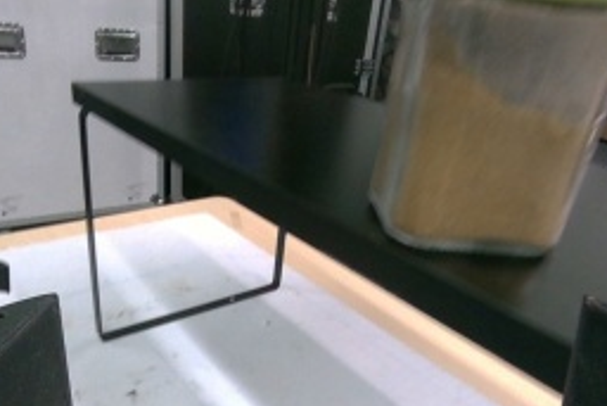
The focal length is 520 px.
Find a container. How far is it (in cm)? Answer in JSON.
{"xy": [510, 65], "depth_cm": 14.0}
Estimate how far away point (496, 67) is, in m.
0.14
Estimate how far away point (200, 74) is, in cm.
202.7
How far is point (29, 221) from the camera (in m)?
1.95
